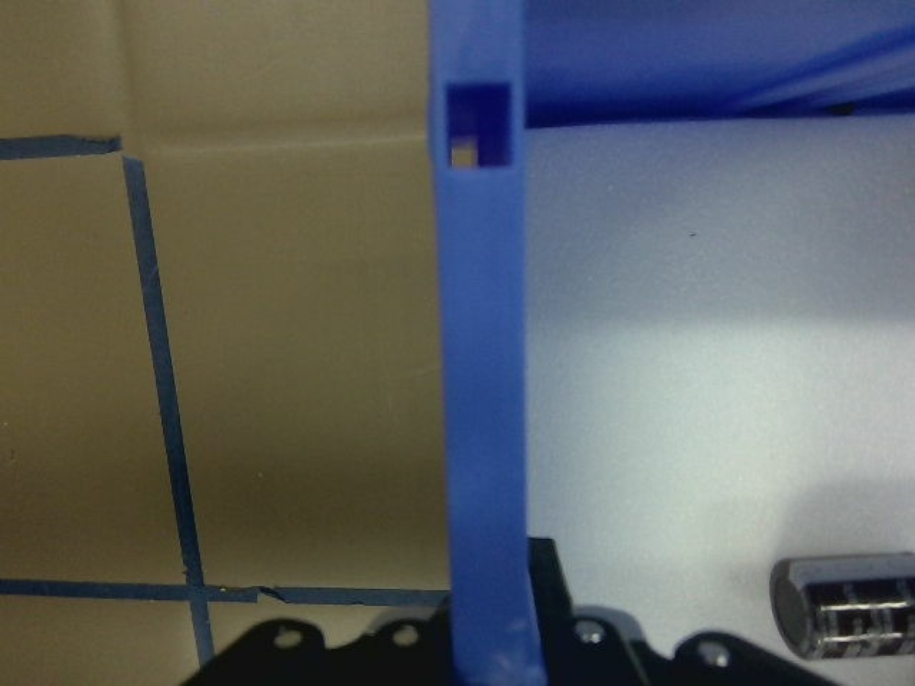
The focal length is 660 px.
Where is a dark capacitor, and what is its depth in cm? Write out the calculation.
Pixel: (844, 609)
Edge pixels: (841, 554), (844, 657)
Size in the image = √((844 - 841)² + (657 - 554)²) = 103 px
Real size ≈ 4.4 cm
Distance from the camera = focal length × real size / size in the image = 660 × 4.4 / 103 = 28.2 cm
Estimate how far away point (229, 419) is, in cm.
33.9
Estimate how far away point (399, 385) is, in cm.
32.6
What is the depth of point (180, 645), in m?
0.371
